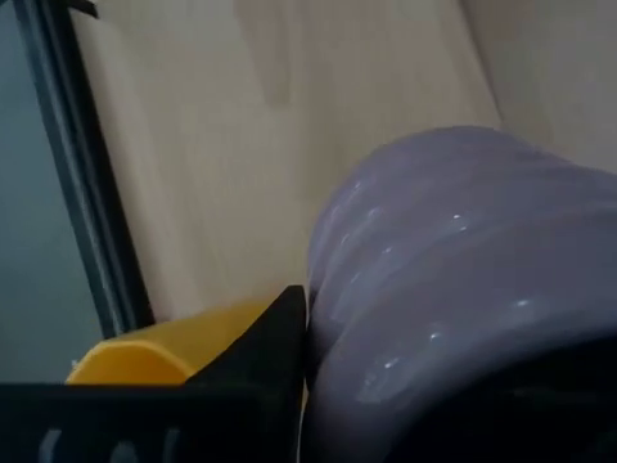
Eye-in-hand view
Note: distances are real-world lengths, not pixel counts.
Prompt: how far apart pixel (301, 139) and pixel (144, 284)
Round it.
Response: 19 cm.

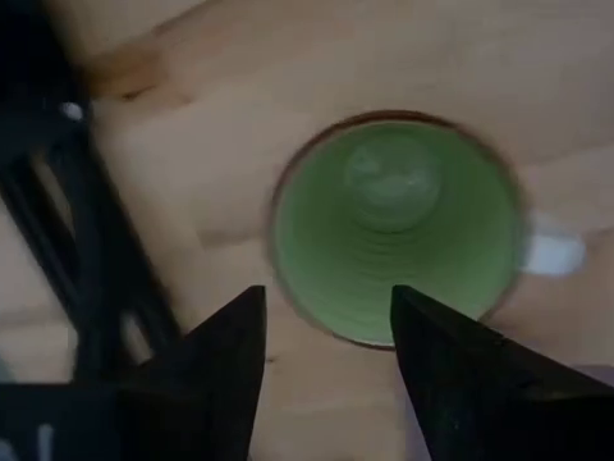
Prompt: how far apart pixel (282, 136) and pixel (500, 48)
Round it.
Response: 12 cm.

